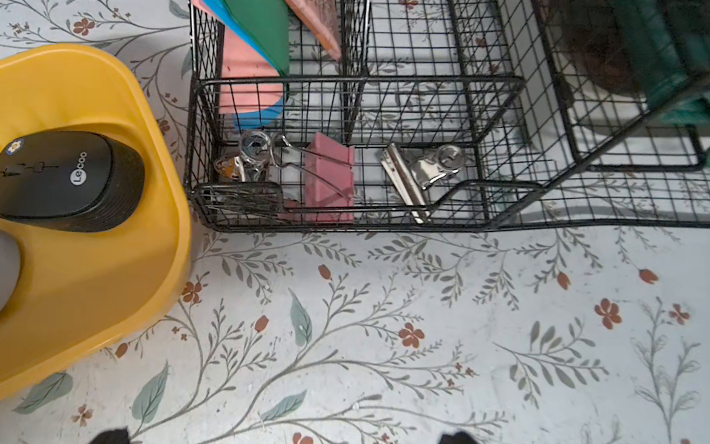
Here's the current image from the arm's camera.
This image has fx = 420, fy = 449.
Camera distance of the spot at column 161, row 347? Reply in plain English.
The distance from the camera to the spot at column 161, row 347 is 9.5 inches.

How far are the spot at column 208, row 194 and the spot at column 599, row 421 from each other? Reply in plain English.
The spot at column 208, row 194 and the spot at column 599, row 421 are 10.3 inches apart.

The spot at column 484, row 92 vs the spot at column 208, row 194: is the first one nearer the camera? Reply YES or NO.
NO

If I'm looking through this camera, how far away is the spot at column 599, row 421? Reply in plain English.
The estimated depth of the spot at column 599, row 421 from the camera is 11.0 inches.

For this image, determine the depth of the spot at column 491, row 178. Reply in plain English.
From where the picture was taken, the spot at column 491, row 178 is about 12.4 inches away.

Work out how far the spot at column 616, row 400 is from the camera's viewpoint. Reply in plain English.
The spot at column 616, row 400 is at a depth of 11.2 inches.

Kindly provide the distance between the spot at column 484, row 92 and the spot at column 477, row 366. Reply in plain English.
The real-world distance between the spot at column 484, row 92 and the spot at column 477, row 366 is approximately 6.7 inches.

